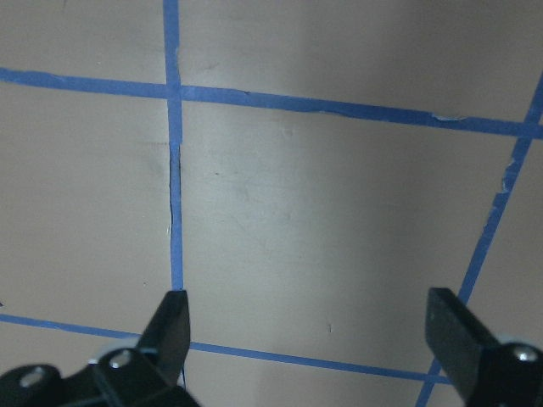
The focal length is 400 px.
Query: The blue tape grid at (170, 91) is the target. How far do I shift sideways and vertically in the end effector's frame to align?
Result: Aligning the claw with the blue tape grid at (170, 91) in the gripper's own frame takes 0.088 m to the left and 0.089 m up.
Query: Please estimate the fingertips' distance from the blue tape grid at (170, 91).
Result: The fingertips are 0.183 m from the blue tape grid at (170, 91).
